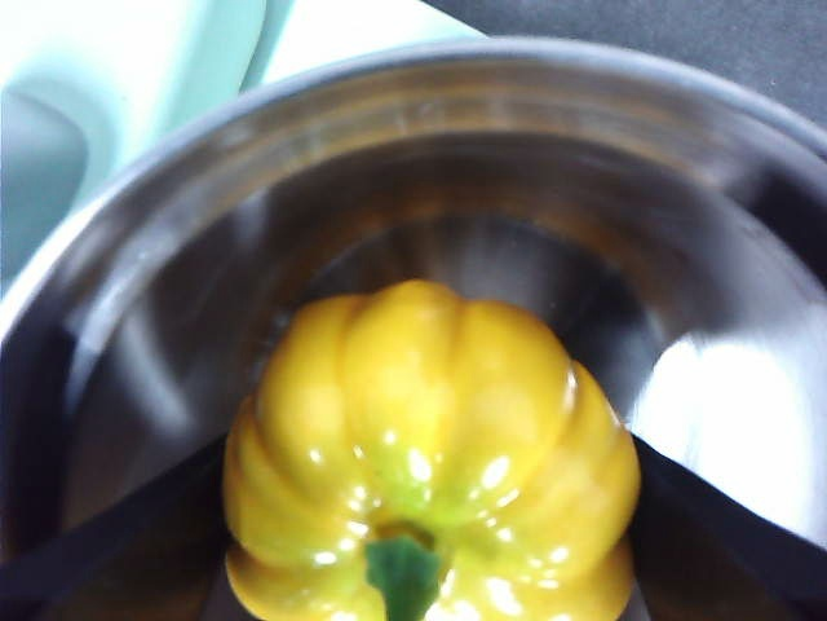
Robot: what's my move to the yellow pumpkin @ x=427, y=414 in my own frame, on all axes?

0.1 cm to the left, 3.0 cm up, 3.5 cm back

